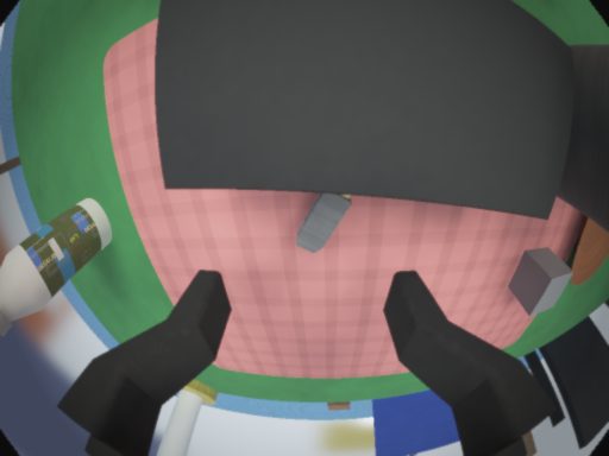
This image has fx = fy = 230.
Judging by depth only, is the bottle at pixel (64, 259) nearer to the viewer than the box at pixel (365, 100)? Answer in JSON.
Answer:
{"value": false}
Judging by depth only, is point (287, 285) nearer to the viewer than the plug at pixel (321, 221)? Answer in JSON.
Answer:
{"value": false}
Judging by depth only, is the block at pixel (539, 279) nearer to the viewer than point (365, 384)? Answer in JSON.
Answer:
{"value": true}
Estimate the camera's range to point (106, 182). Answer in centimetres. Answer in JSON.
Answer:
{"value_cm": 12.9}
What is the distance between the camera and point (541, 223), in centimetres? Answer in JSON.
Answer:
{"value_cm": 11.5}
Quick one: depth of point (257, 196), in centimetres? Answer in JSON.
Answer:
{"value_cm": 12.7}
